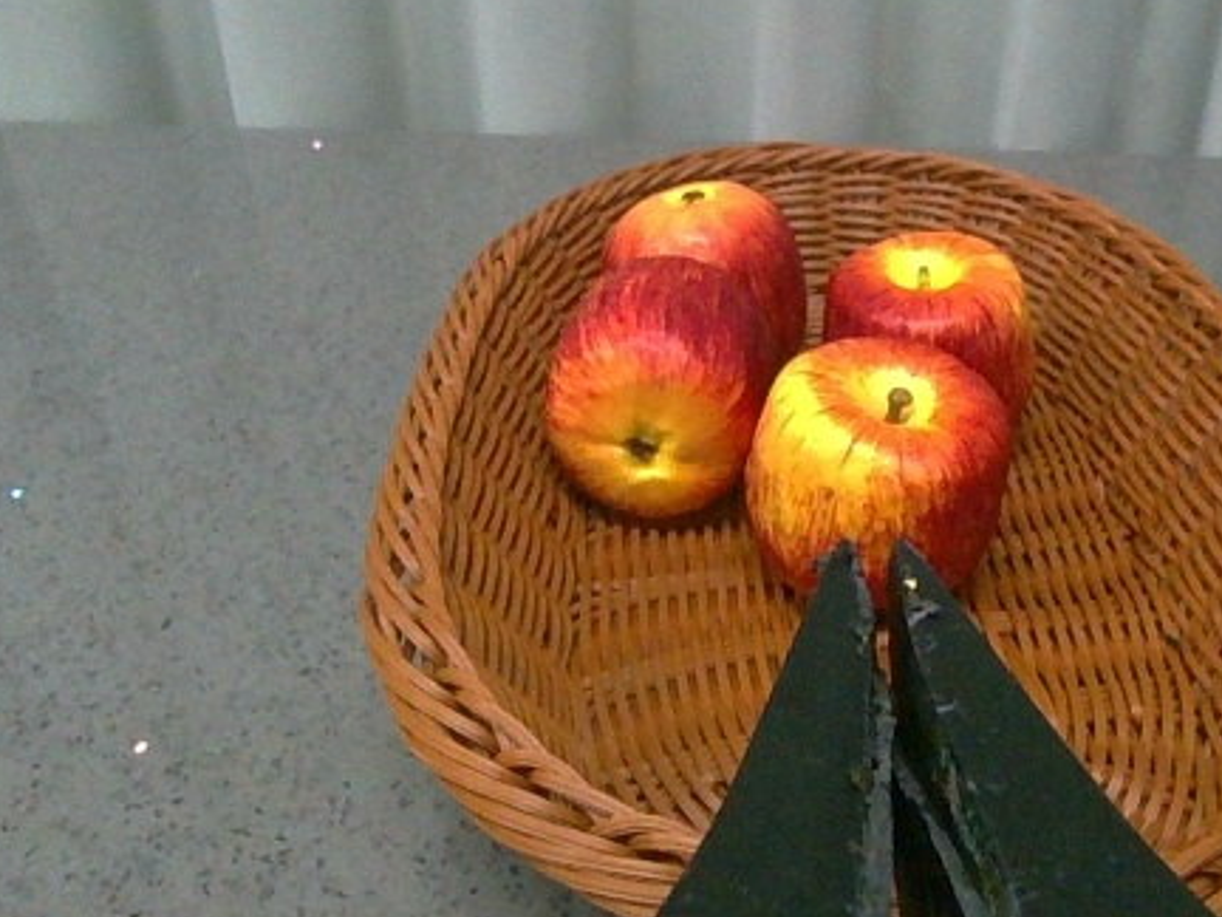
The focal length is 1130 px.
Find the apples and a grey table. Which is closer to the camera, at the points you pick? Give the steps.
Apples: pixel (883, 448), depth ~ 27.2 cm
Grey table: pixel (131, 479), depth ~ 36.9 cm
Comparison: 27.2 < 36.9
Closer: apples
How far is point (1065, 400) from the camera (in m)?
0.392
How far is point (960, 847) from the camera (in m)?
0.068
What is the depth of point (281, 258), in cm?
51.6
